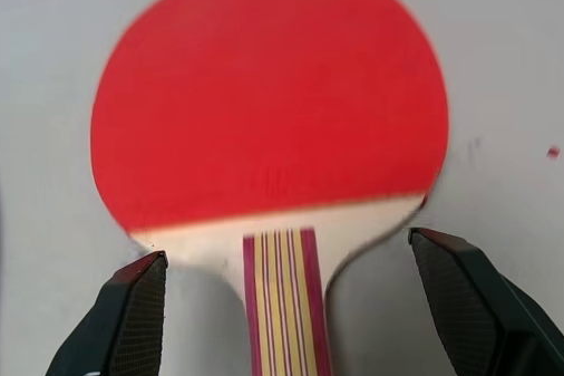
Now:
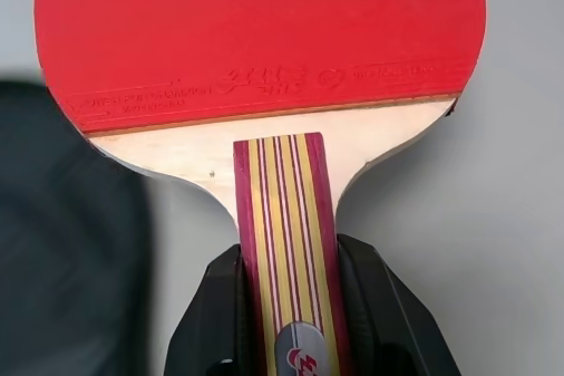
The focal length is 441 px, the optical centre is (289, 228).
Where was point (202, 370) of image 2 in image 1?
on the gripper
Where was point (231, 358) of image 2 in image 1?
on the gripper
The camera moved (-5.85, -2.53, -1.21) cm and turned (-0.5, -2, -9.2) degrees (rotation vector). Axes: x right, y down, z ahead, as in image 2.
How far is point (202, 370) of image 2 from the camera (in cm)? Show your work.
Same point in image 1: it moves with the camera, so can't triangulate
Estimated depth ≈ 8.0 cm
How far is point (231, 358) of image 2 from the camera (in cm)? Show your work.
Same point in image 1: it moves with the camera, so can't triangulate
Estimated depth ≈ 8.3 cm
